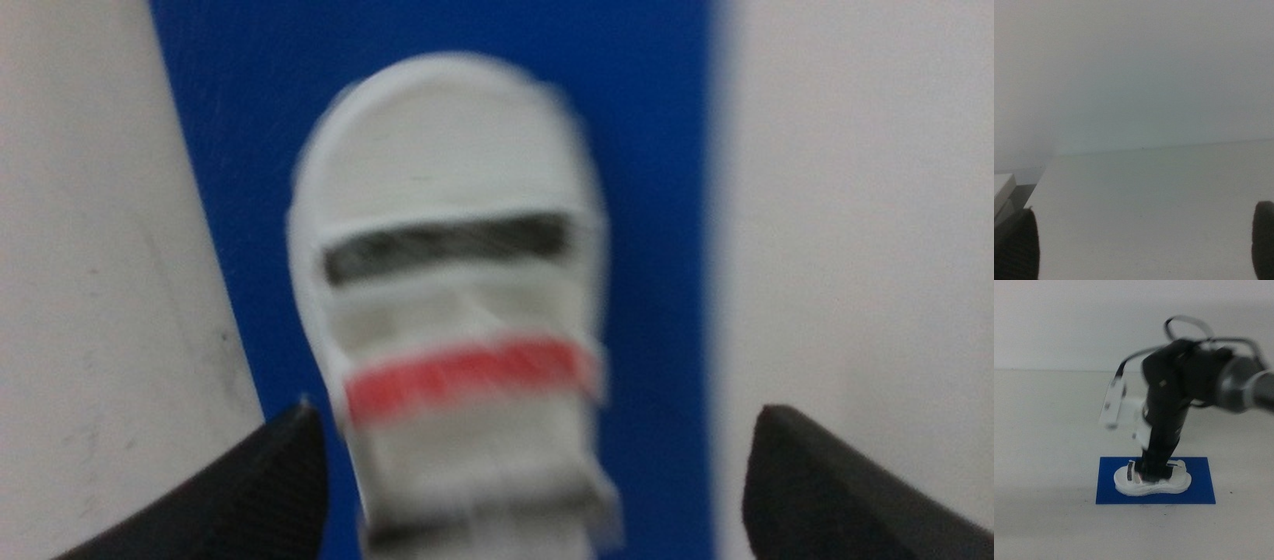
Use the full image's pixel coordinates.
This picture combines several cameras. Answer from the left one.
(1) How far forward of the tool tip is the shoe @ 450,296, along the tool axis (millimeters)?
Solution: 26 mm
(2) Move the end effector until it points at the shoe @ 450,296 — how far in each direction, sideways and vertical (millimeters)?
Solution: left 15 mm; up 22 mm
